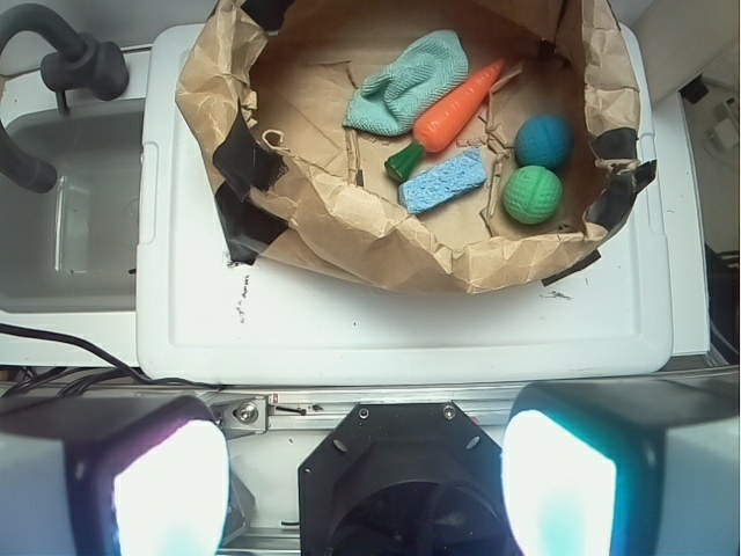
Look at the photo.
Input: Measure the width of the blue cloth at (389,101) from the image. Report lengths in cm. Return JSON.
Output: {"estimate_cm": 4.4}
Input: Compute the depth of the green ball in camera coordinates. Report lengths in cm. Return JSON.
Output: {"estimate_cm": 25.2}
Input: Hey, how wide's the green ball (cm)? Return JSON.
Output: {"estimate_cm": 3.8}
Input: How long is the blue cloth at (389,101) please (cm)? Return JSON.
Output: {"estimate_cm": 9.6}
